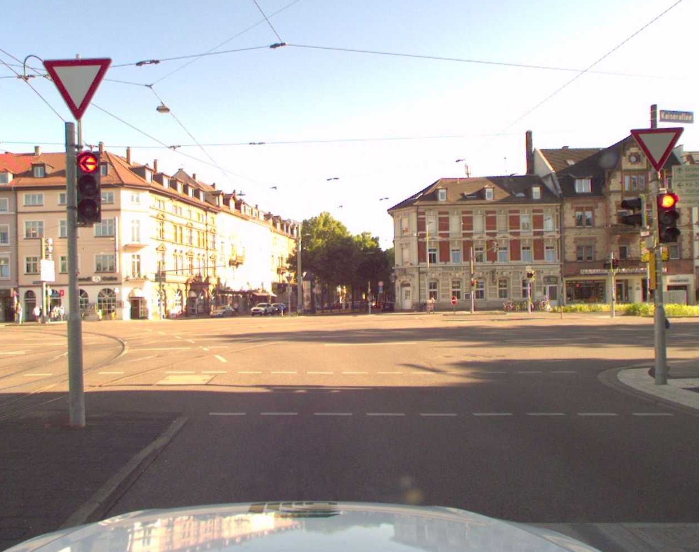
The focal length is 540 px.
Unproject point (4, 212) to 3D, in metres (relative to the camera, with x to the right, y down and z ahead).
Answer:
(-37.27, -6.88, 54.67)

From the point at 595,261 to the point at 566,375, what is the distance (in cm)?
5465

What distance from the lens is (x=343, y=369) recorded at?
11.2 meters

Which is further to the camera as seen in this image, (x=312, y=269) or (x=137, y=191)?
(x=312, y=269)

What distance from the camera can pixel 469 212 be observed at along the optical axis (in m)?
59.8

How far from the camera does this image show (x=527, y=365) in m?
12.1

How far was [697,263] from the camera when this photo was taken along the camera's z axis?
61.9m

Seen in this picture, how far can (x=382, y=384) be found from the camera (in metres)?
9.39

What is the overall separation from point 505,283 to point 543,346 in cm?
4529

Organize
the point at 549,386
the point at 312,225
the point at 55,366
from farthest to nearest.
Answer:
the point at 312,225 > the point at 55,366 > the point at 549,386

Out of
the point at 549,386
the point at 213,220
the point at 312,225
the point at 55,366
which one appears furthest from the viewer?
the point at 213,220

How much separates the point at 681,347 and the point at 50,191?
57873 mm

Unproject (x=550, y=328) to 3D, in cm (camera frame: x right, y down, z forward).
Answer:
(797, 215, 2312)

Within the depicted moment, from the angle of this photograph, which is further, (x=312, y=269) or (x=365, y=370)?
(x=312, y=269)

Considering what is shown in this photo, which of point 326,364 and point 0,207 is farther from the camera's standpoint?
point 0,207

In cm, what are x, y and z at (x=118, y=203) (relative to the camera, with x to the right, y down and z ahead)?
(-2499, -774, 5581)

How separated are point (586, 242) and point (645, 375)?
5413cm

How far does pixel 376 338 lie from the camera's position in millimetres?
18939

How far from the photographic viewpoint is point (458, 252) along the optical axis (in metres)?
59.6

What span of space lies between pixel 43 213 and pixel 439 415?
195ft

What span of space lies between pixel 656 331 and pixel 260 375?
17051 millimetres

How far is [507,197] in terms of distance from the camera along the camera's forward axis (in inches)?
2393

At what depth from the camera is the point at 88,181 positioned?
6.00 meters
